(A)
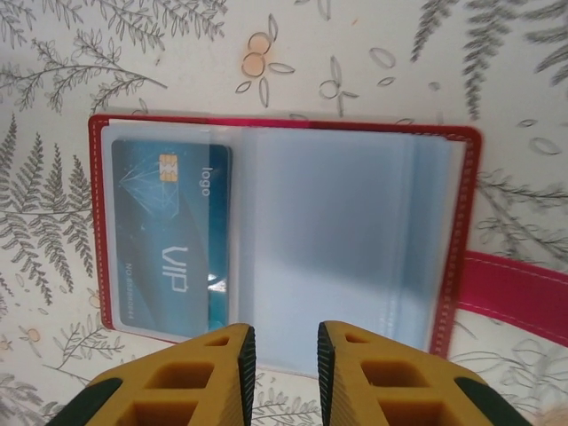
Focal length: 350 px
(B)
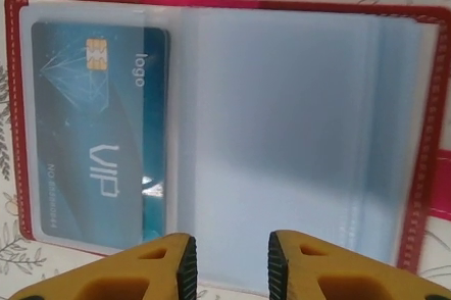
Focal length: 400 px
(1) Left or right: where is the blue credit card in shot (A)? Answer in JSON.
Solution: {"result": "left"}
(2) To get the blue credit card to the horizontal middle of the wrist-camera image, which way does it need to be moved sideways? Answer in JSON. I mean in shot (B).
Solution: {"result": "right"}
